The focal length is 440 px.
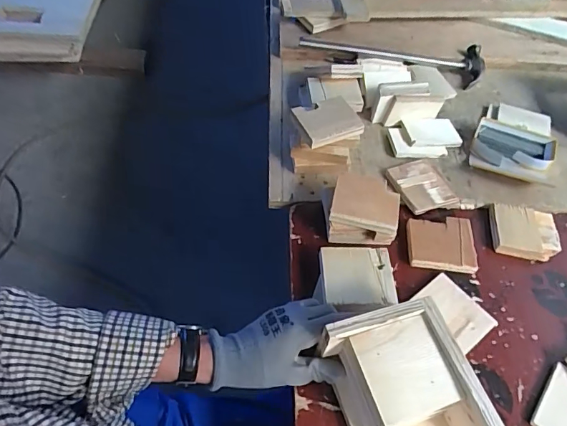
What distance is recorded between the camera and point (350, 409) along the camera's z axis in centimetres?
47.1

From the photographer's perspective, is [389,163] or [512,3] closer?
[389,163]

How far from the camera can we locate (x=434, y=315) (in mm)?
466

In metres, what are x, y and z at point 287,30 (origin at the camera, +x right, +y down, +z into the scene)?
(0.008, -0.369, 0.886)

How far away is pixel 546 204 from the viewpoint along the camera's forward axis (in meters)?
0.678

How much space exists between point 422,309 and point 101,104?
1330 mm

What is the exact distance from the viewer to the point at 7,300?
385 millimetres

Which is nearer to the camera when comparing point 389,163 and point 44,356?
point 44,356

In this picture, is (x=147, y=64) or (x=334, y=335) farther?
(x=147, y=64)

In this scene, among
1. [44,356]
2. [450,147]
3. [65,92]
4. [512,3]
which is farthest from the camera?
[65,92]

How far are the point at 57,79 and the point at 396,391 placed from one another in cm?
147.8

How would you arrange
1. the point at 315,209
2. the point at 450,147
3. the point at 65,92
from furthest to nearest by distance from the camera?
the point at 65,92 → the point at 450,147 → the point at 315,209

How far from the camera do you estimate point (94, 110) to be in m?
1.454

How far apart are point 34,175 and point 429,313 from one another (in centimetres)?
127.7

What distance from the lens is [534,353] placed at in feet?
1.790

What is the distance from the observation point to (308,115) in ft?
2.160

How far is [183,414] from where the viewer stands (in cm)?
58.0

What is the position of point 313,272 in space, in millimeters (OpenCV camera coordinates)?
(42, 84, 623)

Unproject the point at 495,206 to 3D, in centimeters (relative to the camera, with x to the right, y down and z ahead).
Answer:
(32.3, -1.0, 66.8)

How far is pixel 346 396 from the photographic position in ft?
1.558

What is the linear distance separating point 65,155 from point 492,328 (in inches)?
50.25

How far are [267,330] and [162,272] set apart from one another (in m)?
1.018

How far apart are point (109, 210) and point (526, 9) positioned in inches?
49.40
